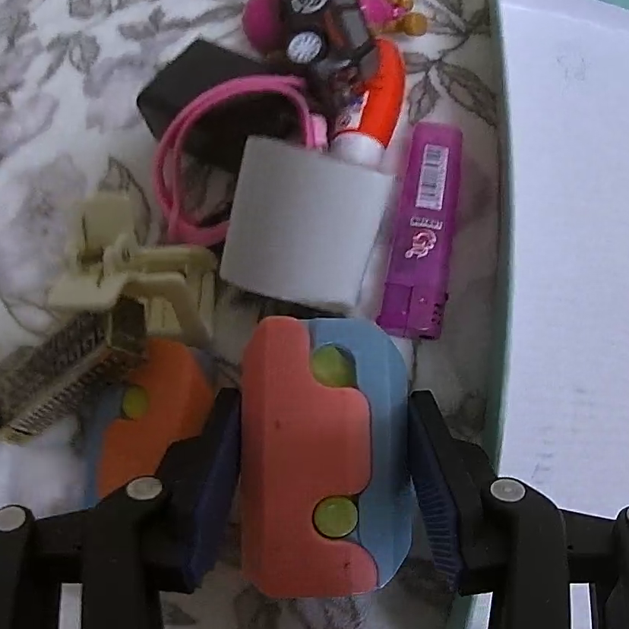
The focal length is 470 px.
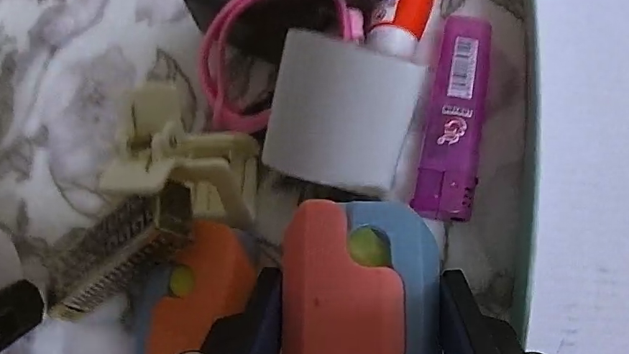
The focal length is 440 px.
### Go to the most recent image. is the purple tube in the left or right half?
right

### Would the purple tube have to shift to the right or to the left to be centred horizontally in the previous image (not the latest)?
left

